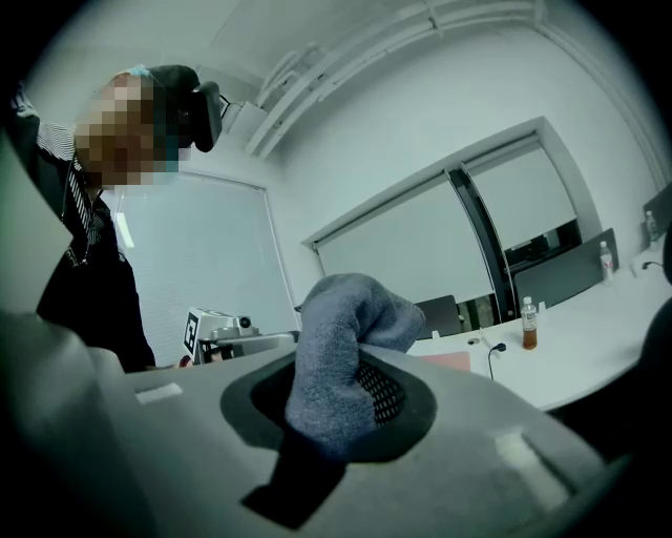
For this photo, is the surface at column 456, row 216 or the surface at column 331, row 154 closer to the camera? the surface at column 456, row 216
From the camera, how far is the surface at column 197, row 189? about 89.6 centimetres
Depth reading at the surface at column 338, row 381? about 7.6 centimetres
